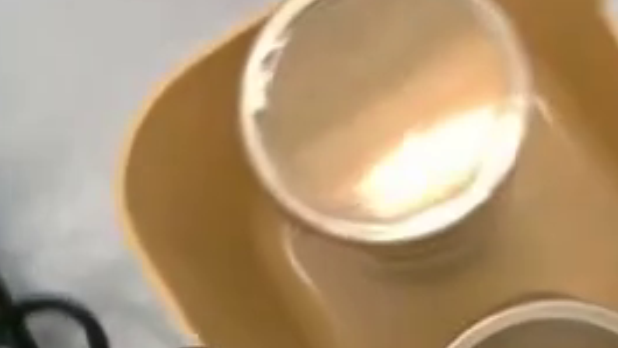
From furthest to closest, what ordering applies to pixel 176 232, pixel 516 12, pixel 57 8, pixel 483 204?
pixel 57 8 → pixel 516 12 → pixel 176 232 → pixel 483 204

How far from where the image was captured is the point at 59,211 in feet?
0.909

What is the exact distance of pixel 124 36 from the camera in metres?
0.284

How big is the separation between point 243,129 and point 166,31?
143 millimetres

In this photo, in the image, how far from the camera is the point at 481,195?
140 mm

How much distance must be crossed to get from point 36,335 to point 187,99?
12.8cm

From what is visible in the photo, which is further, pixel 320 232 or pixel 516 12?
pixel 516 12

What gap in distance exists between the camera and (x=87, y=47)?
286mm

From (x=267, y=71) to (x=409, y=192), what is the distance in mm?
36

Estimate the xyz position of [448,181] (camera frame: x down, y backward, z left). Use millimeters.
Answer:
(1, -142, -27)

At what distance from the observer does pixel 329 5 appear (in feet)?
0.494

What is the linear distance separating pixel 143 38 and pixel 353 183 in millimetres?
160

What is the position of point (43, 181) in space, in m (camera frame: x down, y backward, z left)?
(0.003, -0.279, 0.092)

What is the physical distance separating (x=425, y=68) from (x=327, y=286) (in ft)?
0.413

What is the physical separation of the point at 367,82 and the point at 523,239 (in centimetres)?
12.0

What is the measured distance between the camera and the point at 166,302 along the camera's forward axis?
7.33 inches

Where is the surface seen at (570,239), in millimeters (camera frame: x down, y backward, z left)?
(21, -241, -87)

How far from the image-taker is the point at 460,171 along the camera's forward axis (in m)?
0.142

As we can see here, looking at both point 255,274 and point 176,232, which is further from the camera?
point 255,274

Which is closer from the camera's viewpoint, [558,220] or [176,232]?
[176,232]

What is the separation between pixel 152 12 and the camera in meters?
0.284

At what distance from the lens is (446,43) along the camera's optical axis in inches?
5.73

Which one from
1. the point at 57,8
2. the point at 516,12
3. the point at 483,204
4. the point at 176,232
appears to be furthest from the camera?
the point at 57,8
